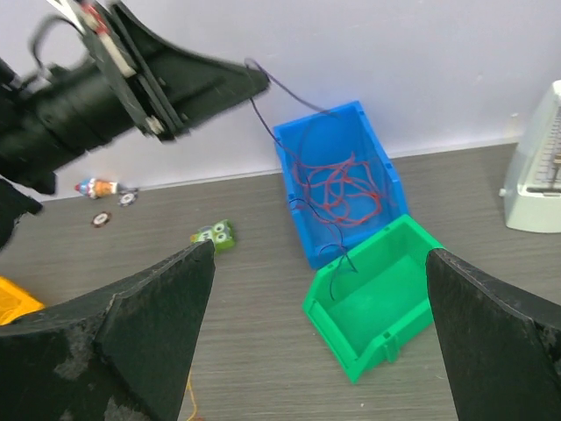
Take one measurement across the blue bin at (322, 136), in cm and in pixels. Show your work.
Actual size ≈ 15.3 cm
Edges: (287, 200), (392, 165)
Size in the image = √((392 − 287)² + (200 − 165)²) = 111 px
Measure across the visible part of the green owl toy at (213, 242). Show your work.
Actual size ≈ 5.0 cm
Edges: (208, 225), (217, 252)
Size in the image = √((217 − 208)² + (252 − 225)²) = 28 px
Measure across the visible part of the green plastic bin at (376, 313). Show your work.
Actual size ≈ 12.8 cm
Edges: (353, 249), (412, 337)
Size in the image = √((412 − 353)² + (337 − 249)²) = 106 px
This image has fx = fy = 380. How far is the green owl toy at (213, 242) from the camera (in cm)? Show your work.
Depth = focal length × actual size ÷ size in the image = 380 × 5.0 ÷ 28 = 67.9 cm
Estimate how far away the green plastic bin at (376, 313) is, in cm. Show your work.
Depth = focal length × actual size ÷ size in the image = 380 × 12.8 ÷ 106 = 45.9 cm
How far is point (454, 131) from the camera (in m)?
0.676
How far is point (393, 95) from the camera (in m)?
0.628
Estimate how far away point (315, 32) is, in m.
0.555
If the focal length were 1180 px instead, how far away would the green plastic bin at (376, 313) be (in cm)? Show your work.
Depth = focal length × actual size ÷ size in the image = 1180 × 12.8 ÷ 106 = 142.5 cm
